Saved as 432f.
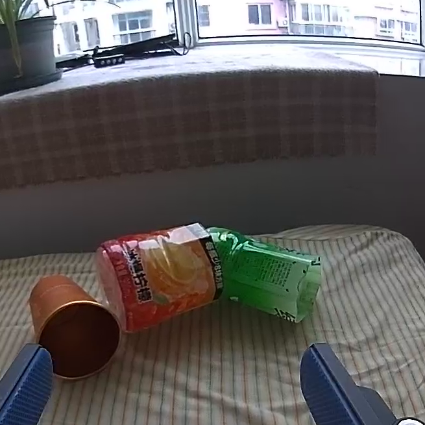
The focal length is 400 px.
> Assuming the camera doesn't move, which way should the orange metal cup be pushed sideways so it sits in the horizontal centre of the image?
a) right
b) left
a
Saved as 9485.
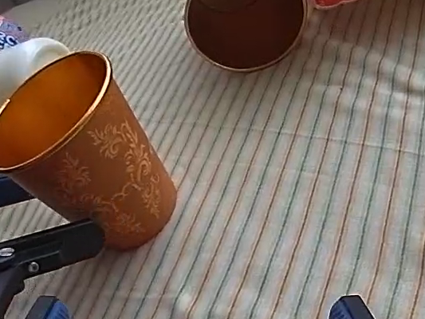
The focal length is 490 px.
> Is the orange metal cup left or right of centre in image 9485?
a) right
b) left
b
